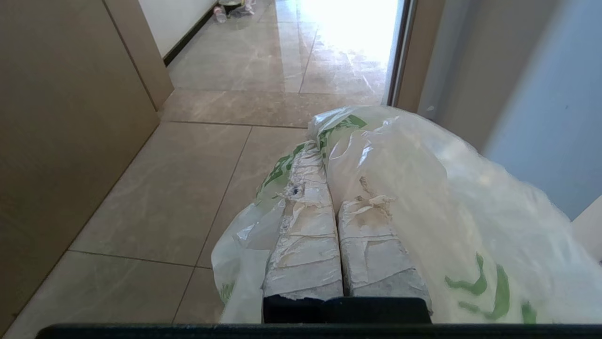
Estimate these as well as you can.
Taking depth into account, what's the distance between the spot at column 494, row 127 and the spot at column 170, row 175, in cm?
99.2 cm
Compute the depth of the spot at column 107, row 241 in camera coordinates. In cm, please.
90.8 cm
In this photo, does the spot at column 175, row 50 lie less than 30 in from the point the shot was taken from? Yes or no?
No
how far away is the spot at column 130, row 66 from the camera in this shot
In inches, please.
43.7 in
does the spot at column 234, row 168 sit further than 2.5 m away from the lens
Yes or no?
No
